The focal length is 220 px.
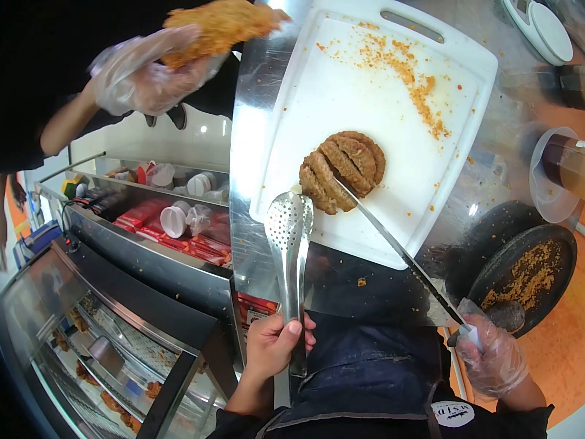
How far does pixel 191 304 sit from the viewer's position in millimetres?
491

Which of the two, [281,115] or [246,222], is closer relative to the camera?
[281,115]

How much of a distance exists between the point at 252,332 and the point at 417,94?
37.2 centimetres

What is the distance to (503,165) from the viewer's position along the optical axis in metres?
0.203

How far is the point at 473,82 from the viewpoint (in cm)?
16.5

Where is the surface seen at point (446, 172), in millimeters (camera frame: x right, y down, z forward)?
(190, -61, 228)

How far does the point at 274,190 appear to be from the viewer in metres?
0.296

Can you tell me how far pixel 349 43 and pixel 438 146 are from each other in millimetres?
162

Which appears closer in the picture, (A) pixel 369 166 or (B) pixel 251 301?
(A) pixel 369 166

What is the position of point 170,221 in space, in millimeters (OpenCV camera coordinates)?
(-501, 6, 821)

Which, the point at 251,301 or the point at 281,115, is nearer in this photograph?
the point at 281,115

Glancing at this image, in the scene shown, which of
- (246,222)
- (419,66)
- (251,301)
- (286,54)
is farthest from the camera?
(251,301)

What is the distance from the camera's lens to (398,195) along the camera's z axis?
25.6 cm

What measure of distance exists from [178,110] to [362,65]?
1.293 metres

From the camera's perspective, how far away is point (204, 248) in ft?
2.602

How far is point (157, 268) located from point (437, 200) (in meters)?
0.594

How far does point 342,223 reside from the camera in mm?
292

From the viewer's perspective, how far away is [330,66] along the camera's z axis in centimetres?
21.0

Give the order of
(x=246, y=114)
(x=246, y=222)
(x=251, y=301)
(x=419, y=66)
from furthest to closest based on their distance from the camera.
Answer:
(x=251, y=301) > (x=246, y=222) > (x=246, y=114) > (x=419, y=66)

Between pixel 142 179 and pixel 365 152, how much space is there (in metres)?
1.302

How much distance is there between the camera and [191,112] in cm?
112.9

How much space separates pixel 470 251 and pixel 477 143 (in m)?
0.175

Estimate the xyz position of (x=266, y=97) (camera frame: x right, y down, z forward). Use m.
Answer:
(-0.038, -0.155, 0.256)
